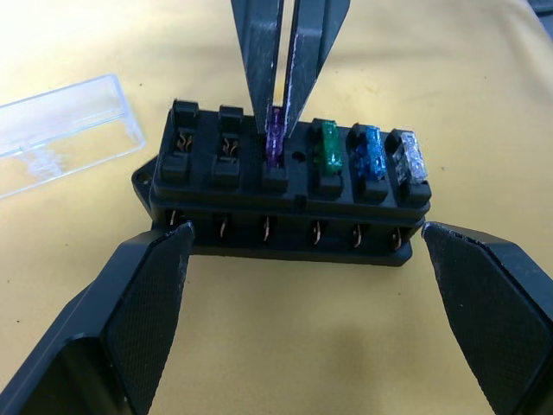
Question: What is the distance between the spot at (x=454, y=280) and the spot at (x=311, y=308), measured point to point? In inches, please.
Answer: 2.2 in

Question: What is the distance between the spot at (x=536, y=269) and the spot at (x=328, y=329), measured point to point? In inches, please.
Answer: 2.8 in

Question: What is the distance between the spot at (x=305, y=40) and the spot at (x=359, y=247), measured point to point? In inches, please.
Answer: 3.1 in

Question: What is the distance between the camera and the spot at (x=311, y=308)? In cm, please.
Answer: 12.7 cm

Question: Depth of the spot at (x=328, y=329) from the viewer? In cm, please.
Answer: 12.2 cm

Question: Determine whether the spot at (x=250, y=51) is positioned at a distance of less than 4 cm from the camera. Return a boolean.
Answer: false

